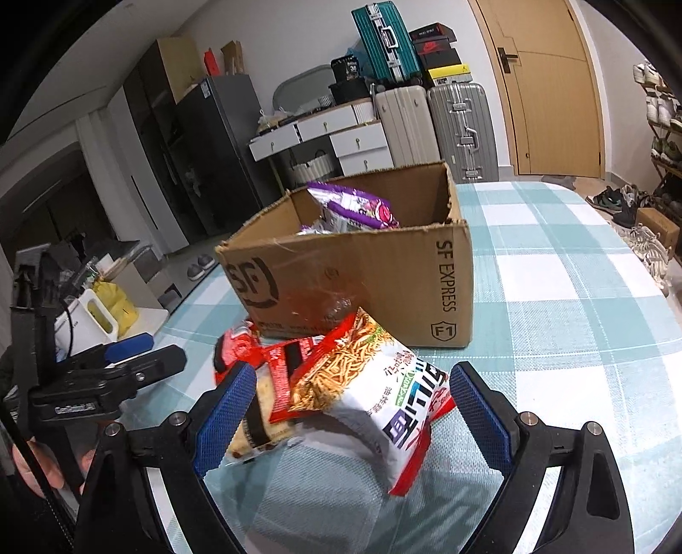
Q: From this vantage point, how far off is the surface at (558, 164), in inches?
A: 63.6 in
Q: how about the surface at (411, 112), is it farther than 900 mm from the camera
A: yes
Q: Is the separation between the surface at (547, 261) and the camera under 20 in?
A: yes
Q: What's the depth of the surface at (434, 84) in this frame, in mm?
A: 1222 mm
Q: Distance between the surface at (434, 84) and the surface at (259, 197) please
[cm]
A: 166.6 cm
